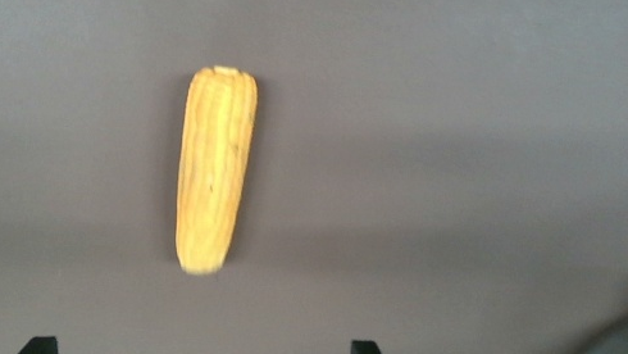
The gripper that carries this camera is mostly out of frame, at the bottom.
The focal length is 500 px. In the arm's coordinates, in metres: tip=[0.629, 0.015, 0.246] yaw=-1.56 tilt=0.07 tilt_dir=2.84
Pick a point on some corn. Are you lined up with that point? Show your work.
Corn: pixel (215, 172)
Where the gripper would land: (230, 201)
Error right in the picture: about -0.010 m
Error up in the picture: about 0.023 m
Picture right, in the arm's axes = (cos(yaw), sin(yaw)) = (cos(-1.56), sin(-1.56)) = (0.011, -1.000)
Picture up, in the arm's axes = (-sin(yaw), cos(yaw)) = (1.000, 0.011)
Move = error right * picture right + error up * picture up = -0.010 * (0.011, -1.000) + 0.023 * (1.000, 0.011) = (0.023, 0.010) m
Goal = tip + move = (0.629, 0.015) + (0.023, 0.010) = (0.652, 0.025) m
Distance to move = sqrt(0.023^2 + 0.010^2) = 0.025 m
Lined up (within 0.02 m)? 0.025 >= 0.02, so no
